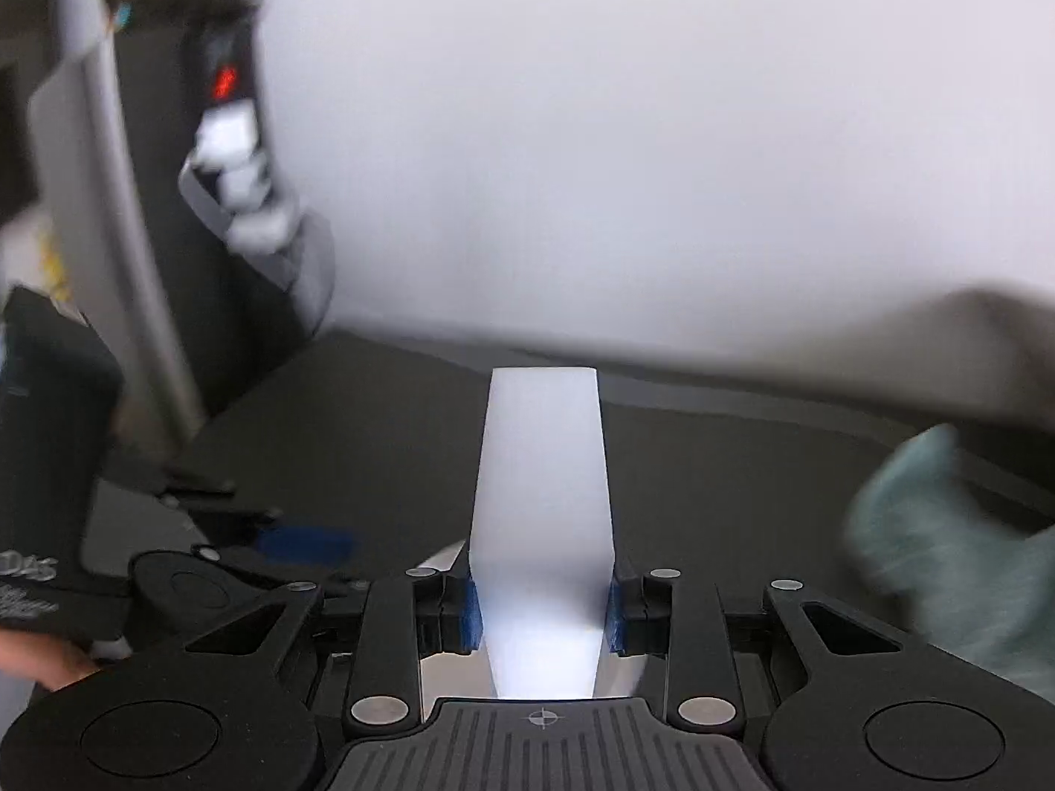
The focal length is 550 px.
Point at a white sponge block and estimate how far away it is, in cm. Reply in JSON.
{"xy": [543, 554], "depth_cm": 10.6}
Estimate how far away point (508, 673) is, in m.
0.129
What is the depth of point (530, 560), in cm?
10.6
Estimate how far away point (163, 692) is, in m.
0.052
